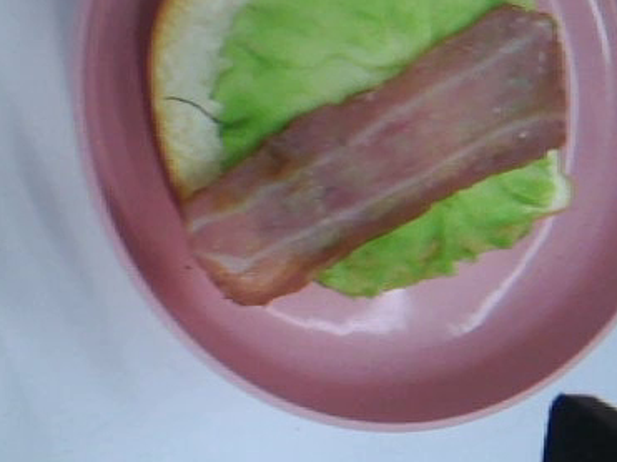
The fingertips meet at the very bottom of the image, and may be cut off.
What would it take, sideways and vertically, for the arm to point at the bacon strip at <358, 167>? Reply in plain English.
It needs 4.6 cm right and 0.4 cm up.
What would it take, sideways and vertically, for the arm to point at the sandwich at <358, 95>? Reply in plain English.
It needs 4.6 cm right and 2.5 cm up.
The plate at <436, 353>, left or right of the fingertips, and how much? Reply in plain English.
Approximately 8.0 cm right.
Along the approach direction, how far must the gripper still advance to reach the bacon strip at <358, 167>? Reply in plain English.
14.3 cm more.
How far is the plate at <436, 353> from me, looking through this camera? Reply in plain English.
Depth: 28.9 cm.
